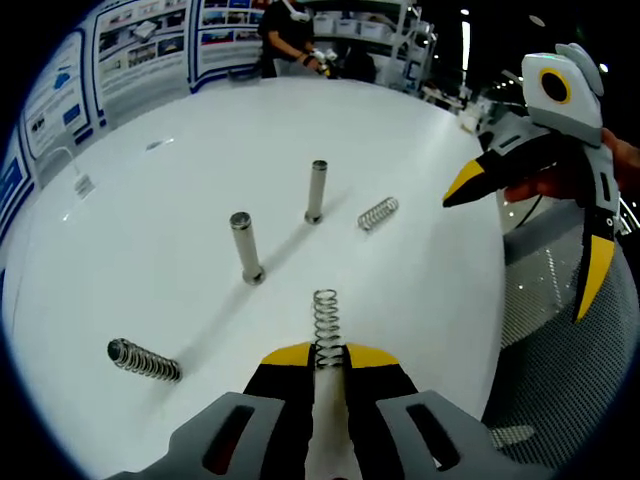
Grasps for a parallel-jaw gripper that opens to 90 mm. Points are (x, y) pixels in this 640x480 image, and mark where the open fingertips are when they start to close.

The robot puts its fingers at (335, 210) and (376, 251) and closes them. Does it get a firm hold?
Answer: No

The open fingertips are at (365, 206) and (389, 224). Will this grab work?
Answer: Yes

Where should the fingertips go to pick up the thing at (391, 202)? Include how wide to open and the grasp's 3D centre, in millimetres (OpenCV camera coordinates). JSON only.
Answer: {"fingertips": [[366, 205], [391, 225]], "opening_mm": 34, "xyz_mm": [55, -30, 206]}

